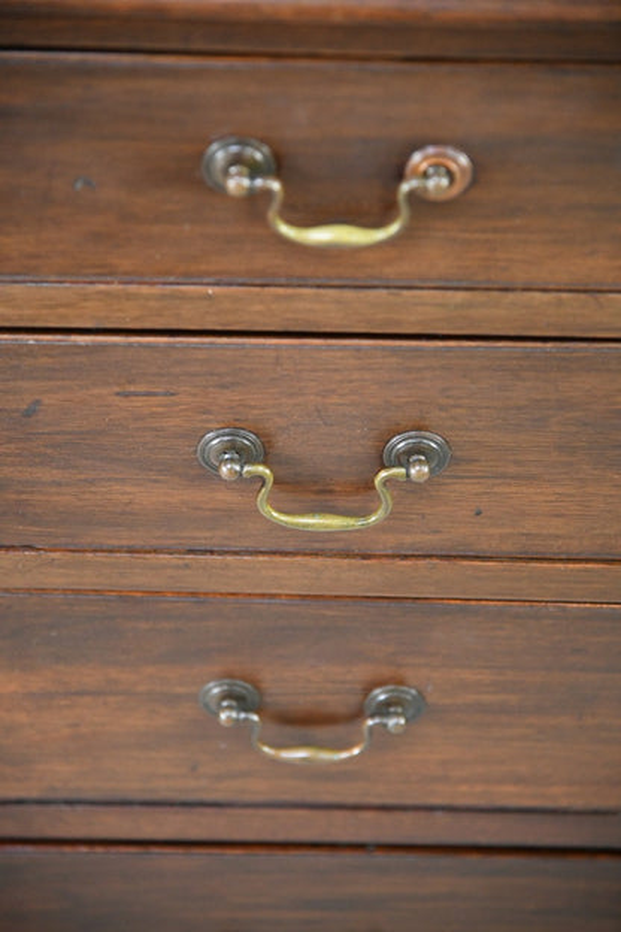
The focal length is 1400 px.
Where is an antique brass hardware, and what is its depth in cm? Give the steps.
Position in the image: (261, 175)
Endpoints: (205, 178), (459, 193)
Apparent span = sqrt((459 - 205)^2 + (193 - 178)^2) = 254 px
Actual span ≈ 11.0 cm
Distance = focal length * actual span / apparent span = 1400 * 11.0 / 254 = 60.6 cm
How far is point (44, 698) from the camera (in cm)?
81.9
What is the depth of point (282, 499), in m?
0.725
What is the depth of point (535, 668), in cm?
79.6
